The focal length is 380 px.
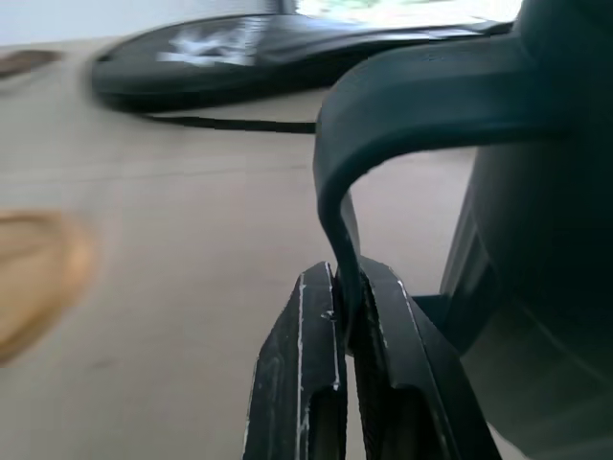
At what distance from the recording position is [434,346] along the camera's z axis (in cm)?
6.4

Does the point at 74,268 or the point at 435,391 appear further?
the point at 74,268

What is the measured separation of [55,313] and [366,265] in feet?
0.578

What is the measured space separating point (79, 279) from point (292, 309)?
17.7 centimetres

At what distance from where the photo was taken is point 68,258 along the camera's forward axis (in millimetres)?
215

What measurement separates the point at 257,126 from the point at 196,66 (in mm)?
103

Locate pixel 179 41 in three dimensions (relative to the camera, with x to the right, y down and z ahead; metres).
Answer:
(-0.138, -0.212, 0.424)

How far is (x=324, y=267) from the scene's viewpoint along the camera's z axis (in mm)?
81

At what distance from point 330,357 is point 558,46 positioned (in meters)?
0.060

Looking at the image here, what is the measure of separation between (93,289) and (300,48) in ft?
0.876

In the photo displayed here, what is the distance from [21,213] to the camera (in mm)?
244

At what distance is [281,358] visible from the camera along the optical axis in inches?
2.48

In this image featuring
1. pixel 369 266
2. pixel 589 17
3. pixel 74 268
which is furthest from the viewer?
pixel 74 268

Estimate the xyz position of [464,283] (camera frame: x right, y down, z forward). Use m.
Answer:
(0.037, 0.012, 0.085)

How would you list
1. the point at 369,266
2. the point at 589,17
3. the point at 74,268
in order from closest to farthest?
the point at 589,17 → the point at 369,266 → the point at 74,268

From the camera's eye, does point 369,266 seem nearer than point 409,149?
No

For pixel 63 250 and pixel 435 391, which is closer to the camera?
pixel 435 391

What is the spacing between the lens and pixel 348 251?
2.69 inches

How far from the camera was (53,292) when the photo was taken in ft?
0.645

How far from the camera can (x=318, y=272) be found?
8.0 centimetres

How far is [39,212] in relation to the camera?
24.5 centimetres

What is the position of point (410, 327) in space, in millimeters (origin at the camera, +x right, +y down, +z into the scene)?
(19, 17, 66)
